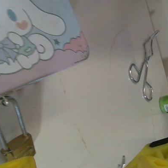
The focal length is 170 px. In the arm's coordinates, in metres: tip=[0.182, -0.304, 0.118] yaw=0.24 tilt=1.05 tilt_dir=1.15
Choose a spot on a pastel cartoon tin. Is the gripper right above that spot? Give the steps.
Pastel cartoon tin: at (2, 38)
Where the gripper would land: (9, 160)
Offset right in the image ≈ -0.045 m
Offset up in the image ≈ 0.075 m
Image right, in the arm's axes = (cos(yaw), sin(yaw)) = (cos(0.24), sin(0.24)) = (0.971, 0.238)
Image up, in the arm's axes = (-sin(yaw), cos(yaw)) = (-0.238, 0.971)
Move = offset right * image right + offset up * image up = -0.045 * (0.971, 0.238) + 0.075 * (-0.238, 0.971) = (-0.062, 0.062) m
New position = tip + move = (0.182, -0.304) + (-0.062, 0.062) = (0.120, -0.242) m
Distance to move = sqrt((-0.062)^2 + 0.062^2) = 0.088 m
Lined up (within 0.02 m)? 0.088 >= 0.02, so no
